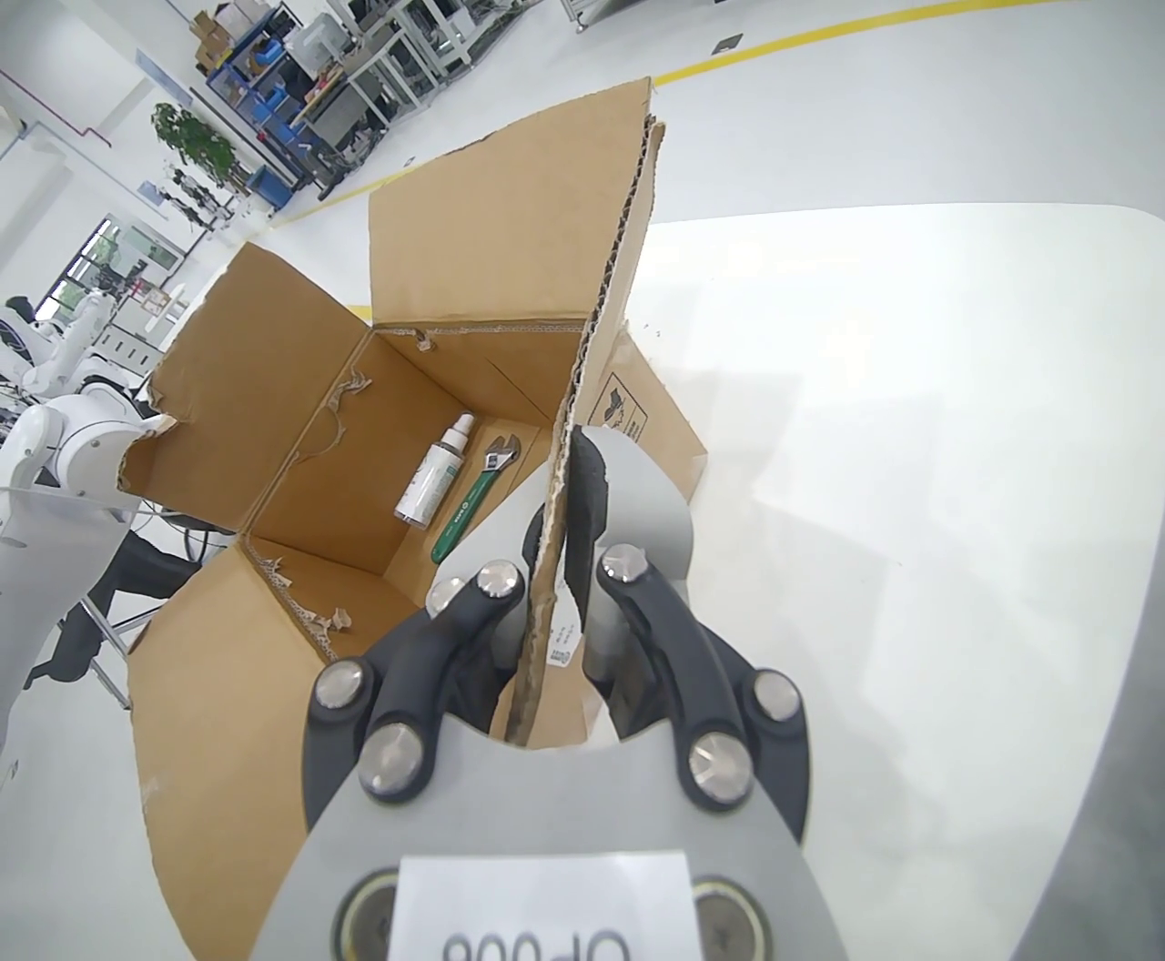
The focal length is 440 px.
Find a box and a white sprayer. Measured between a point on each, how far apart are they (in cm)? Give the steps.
Box: pixel (309, 490), depth ≈ 37.6 cm
White sprayer: pixel (434, 474), depth ≈ 42.8 cm
Gap in the image plane ≈ 9.4 cm
Depth gap = 42.8 − 37.6 = 5.2 cm
Distance = √(gap in the image plane² + depth gap²) = √(9.4² + 5.2²) = 10.7 cm
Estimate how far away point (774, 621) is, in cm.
27.6
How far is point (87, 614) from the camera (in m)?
1.52
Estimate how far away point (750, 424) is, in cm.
34.1
